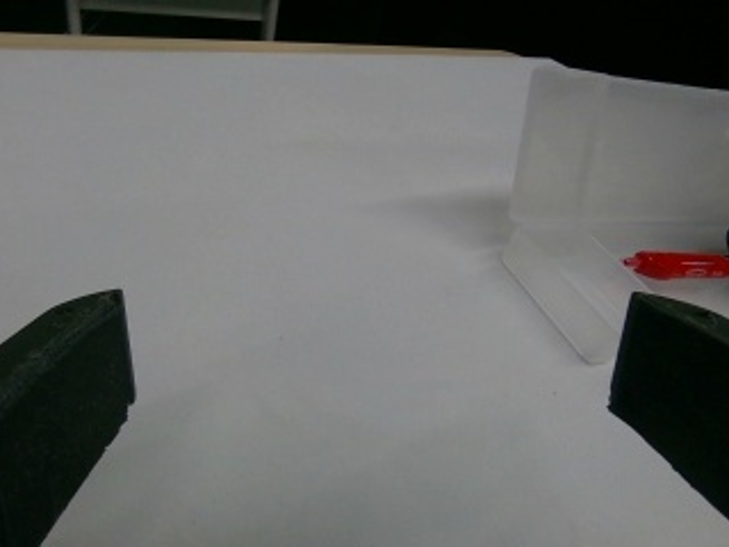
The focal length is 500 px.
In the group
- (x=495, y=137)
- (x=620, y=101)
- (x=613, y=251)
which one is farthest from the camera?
(x=495, y=137)

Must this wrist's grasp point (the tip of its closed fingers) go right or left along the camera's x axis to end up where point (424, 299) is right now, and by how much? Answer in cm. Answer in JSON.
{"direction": "right", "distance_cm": 2.5}

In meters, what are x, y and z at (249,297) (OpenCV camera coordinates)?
(-0.047, 0.010, 0.199)

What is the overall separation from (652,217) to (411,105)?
0.20 metres

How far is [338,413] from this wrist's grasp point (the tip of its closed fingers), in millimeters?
67

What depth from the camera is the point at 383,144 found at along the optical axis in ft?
1.12

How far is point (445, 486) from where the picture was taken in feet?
0.51

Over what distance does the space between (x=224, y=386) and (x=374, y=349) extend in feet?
0.20

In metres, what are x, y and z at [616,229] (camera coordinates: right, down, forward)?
(0.142, -0.025, 0.291)

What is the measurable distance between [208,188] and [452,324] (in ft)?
0.46

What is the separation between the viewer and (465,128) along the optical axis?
39.7cm

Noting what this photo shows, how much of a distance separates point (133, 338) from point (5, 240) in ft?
0.26

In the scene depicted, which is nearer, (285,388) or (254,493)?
(254,493)

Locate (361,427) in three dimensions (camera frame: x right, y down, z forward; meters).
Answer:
(-0.001, 0.051, 0.165)

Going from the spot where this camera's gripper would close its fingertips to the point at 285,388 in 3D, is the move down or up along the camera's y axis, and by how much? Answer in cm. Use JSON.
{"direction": "down", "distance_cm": 3.2}

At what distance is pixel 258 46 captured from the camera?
17.84 inches

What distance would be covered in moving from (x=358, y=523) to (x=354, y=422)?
3.3cm

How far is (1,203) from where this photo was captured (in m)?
0.21

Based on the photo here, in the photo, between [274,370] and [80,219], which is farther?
[80,219]

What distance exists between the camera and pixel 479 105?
45.1 centimetres

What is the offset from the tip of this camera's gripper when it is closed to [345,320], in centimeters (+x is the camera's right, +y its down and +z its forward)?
(-0.9, 1.1, 8.8)

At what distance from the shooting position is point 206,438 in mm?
148

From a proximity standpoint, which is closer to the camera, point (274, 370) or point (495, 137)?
point (274, 370)

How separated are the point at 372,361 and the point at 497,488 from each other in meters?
0.06

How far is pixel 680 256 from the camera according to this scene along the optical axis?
0.27 m

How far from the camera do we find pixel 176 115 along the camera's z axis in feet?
1.01

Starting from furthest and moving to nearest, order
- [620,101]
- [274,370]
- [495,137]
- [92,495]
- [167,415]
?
[495,137], [620,101], [274,370], [167,415], [92,495]
